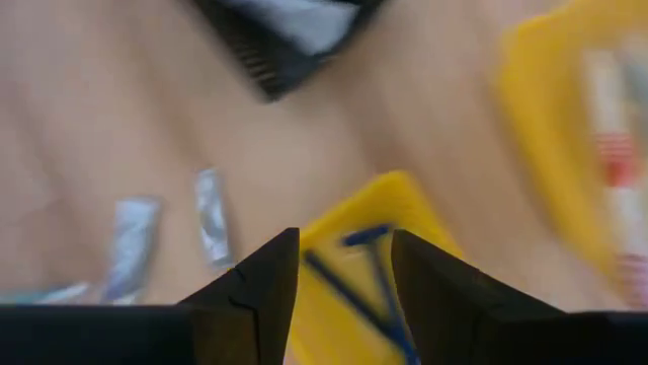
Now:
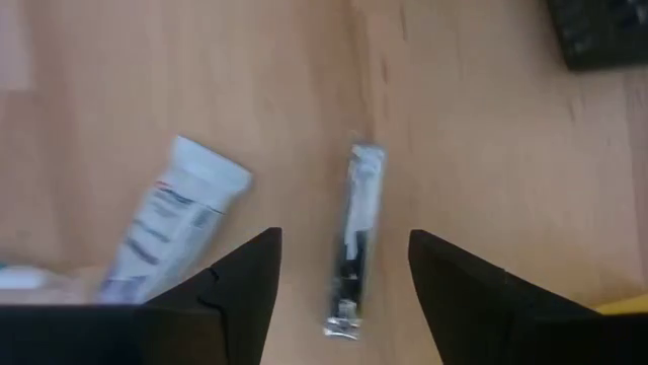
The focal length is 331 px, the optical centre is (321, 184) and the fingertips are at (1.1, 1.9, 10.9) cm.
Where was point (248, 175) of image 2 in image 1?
[152, 209]
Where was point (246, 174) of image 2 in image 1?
[151, 209]
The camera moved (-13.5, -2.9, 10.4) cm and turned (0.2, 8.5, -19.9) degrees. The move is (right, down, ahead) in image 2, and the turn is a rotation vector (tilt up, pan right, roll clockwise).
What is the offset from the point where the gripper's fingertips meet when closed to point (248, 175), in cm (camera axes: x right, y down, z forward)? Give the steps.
In image 1: (152, 209)
Lens distortion: small
Without the rotation = (152, 209) rotated by (-0.2, -8.5, 19.9) degrees = (87, 139)
Parallax in x = 87 - 248 = -161 px
Pixels from centre = 87 - 321 = -234 px
Depth = (focal length * move right - pixels from centre * move ahead) / parallax = (331 * (-13.5) - (-234) * 10.4) / (-161) = (-4468.5 - (-2433.6)) / (-161) = -2034.9 / (-161) = 12.6 cm
Right of the camera = (x - centre x) * depth / focal length = (248 - 321) * 12.6 / 331 = -2.8 cm
Down from the camera = (y - centre y) * depth / focal length = (175 - 184) * 12.6 / 331 = -0.3 cm
Offset = (right, down, depth) - fingertips = (-2.8, -0.3, 12.6) - (1.1, 1.9, 10.9) = (-3.9, -2.2, 1.7) cm
Would closing now pinch that exact spot? no
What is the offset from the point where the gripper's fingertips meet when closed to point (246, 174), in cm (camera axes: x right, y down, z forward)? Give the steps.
In image 1: (151, 209)
Lens distortion: small
Without the rotation = (151, 209) rotated by (-0.2, -8.5, 19.9) degrees = (86, 139)
Parallax in x = 86 - 246 = -160 px
Pixels from centre = 86 - 321 = -235 px
Depth = (focal length * move right - pixels from centre * move ahead) / parallax = (331 * (-13.5) - (-235) * 10.4) / (-160) = (-4468.5 - (-2444)) / (-160) = -2024.5 / (-160) = 12.7 cm
Right of the camera = (x - centre x) * depth / focal length = (246 - 321) * 12.7 / 331 = -2.9 cm
Down from the camera = (y - centre y) * depth / focal length = (174 - 184) * 12.7 / 331 = -0.4 cm
Offset = (right, down, depth) - fingertips = (-2.9, -0.4, 12.7) - (1.1, 1.9, 10.9) = (-4.0, -2.3, 1.8) cm
Would closing now pinch that exact spot? no
